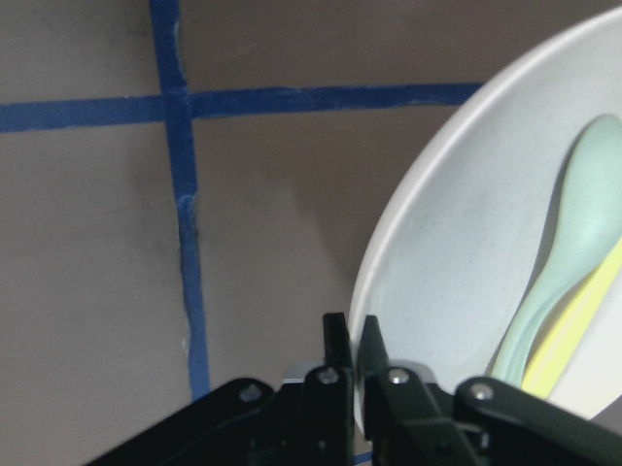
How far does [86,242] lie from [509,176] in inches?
6.47

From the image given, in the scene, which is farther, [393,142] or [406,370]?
[393,142]

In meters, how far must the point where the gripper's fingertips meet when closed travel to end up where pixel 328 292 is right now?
0.079

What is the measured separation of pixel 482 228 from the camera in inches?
6.34

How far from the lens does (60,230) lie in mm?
180

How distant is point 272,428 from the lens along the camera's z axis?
9.7 cm

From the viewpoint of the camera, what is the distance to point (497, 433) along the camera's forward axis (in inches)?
3.87

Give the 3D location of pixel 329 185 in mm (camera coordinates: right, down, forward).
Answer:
(5, -21, 211)

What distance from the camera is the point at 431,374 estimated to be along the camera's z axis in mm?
113

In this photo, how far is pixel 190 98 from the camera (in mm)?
175

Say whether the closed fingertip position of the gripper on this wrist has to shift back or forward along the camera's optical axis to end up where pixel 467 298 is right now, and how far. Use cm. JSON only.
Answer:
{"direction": "forward", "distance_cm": 1.9}

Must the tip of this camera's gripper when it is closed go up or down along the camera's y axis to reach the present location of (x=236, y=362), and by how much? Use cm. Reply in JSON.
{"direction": "down", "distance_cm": 3.0}

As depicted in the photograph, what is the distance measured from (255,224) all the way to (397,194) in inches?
3.34

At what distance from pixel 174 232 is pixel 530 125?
143 millimetres

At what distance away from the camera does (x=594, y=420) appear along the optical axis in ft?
1.093

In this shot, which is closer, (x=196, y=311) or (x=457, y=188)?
(x=457, y=188)

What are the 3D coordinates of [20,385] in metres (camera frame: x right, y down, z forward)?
(-0.134, 0.070, 0.203)

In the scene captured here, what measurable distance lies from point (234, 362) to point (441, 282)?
12.3cm

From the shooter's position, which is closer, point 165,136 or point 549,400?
point 165,136

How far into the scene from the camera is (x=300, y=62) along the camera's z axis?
0.599 feet

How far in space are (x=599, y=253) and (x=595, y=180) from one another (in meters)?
0.035

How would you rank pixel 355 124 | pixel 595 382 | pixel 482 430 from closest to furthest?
1. pixel 482 430
2. pixel 355 124
3. pixel 595 382

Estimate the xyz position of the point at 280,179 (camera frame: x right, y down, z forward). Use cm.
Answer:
(-1.7, -2.3, 20.1)

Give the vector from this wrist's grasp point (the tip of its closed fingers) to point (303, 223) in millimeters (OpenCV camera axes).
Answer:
(-19, -42, 56)

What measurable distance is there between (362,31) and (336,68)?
1.8 cm

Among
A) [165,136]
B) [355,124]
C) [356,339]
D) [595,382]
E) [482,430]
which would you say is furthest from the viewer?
[595,382]

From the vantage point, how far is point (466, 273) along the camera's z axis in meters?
0.170
